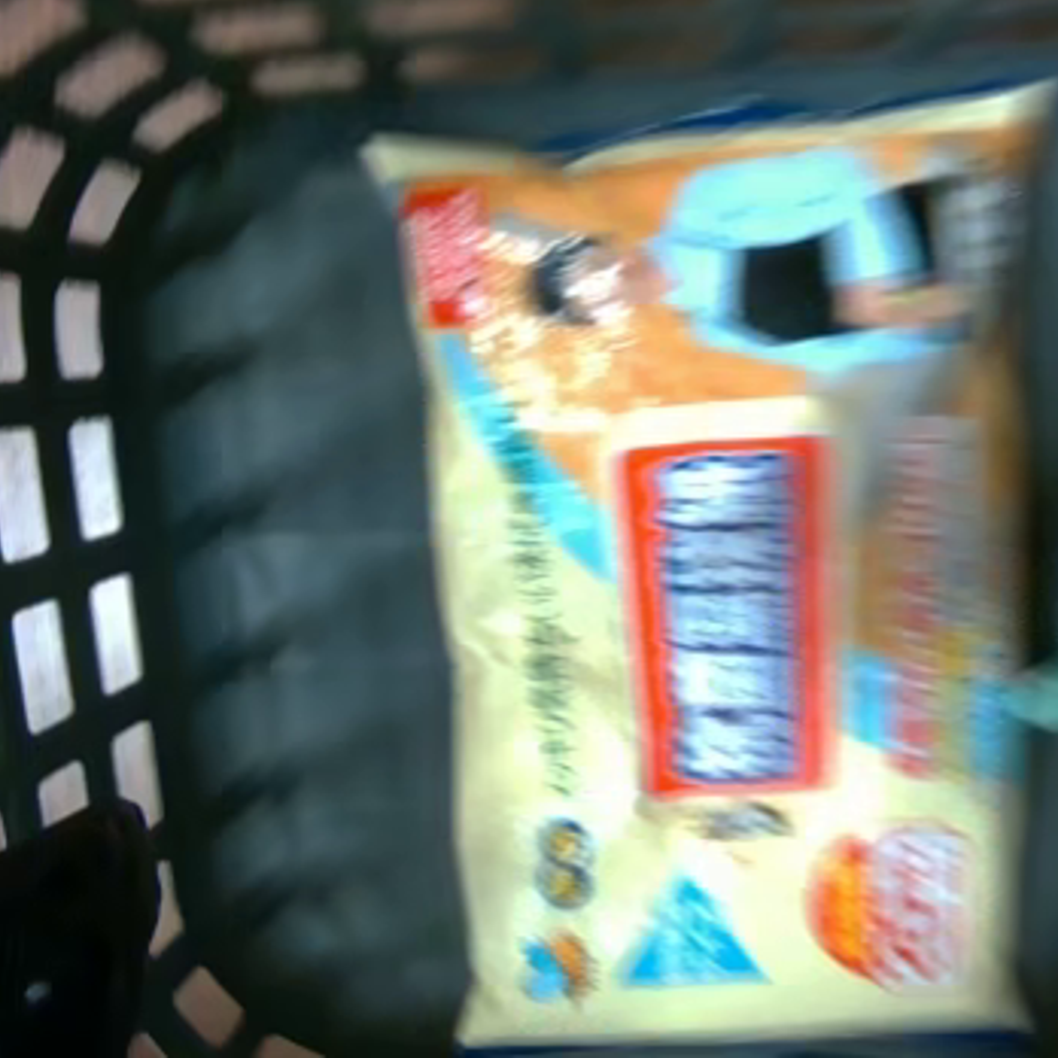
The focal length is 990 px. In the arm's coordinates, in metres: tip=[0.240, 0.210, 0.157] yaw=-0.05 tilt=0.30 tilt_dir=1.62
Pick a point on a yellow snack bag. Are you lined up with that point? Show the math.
Yellow snack bag: at (715, 342)
Spot straight below the gripper: (630, 588)
Offset right in the picture ≈ 0.016 m
Offset up in the picture ≈ 0.051 m
Picture right, in the arm's axes = (cos(yaw), sin(yaw)) = (cos(-0.05), sin(-0.05)) = (0.999, -0.050)
Picture up, in the arm's axes = (-sin(yaw), cos(yaw)) = (0.050, 0.999)
Move = offset right × picture right + offset up × picture up = 0.016 × (0.999, -0.050) + 0.051 × (0.050, 0.999) = (0.019, 0.050) m
Goal = tip + move = (0.240, 0.210) + (0.019, 0.050) = (0.259, 0.260) m
Distance to move = √(0.019² + 0.050²) = 0.053 m
Lined up (within 0.02 m)? 0.053 ≥ 0.02, so no
